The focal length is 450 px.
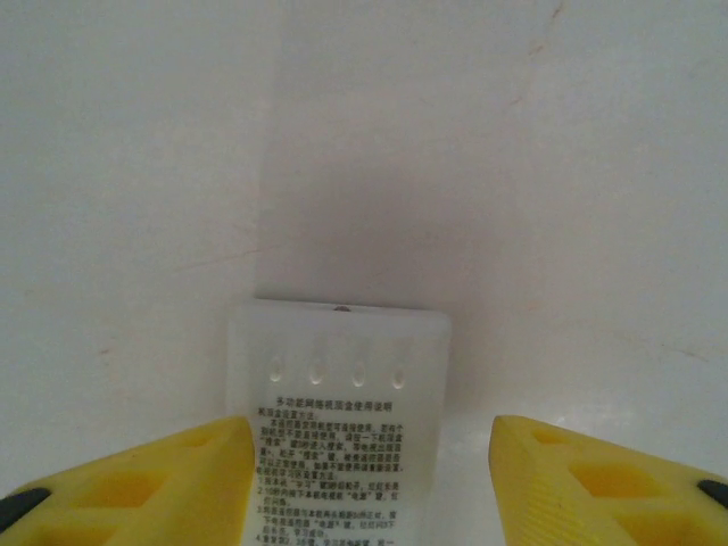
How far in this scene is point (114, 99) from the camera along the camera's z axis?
0.101m

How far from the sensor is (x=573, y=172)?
0.106 m

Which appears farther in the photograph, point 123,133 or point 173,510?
point 123,133

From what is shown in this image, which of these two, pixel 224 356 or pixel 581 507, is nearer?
pixel 581 507

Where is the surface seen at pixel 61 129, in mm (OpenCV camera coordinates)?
(-69, -33, 101)

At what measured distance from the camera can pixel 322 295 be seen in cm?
10.8

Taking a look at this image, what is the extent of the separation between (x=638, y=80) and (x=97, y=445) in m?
0.159

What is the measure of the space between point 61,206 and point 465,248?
0.096m

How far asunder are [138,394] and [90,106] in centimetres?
6.9

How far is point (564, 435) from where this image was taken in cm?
8.0

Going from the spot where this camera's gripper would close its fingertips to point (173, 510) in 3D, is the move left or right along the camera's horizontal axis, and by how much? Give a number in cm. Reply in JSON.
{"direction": "left", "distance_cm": 2.7}

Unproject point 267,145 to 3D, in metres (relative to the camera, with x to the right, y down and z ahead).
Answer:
(-0.022, -0.029, 0.103)

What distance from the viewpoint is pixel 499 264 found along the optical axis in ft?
0.356

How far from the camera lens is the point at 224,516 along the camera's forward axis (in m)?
0.077

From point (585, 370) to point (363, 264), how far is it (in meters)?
0.063

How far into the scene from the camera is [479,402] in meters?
0.113

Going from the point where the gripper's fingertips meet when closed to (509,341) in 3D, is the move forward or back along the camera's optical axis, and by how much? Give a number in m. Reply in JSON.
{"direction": "forward", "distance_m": 0.018}

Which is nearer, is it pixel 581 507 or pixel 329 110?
pixel 581 507

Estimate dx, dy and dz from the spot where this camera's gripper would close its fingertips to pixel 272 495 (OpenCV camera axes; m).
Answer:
(-0.021, 0.013, 0.002)

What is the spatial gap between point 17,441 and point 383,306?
3.87 inches

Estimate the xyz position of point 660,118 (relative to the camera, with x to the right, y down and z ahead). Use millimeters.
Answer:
(70, -36, 105)

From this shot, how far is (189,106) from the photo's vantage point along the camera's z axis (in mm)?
101

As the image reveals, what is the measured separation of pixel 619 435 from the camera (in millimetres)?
116

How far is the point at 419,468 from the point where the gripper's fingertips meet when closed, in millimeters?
14

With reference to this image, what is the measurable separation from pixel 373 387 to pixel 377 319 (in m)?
0.014
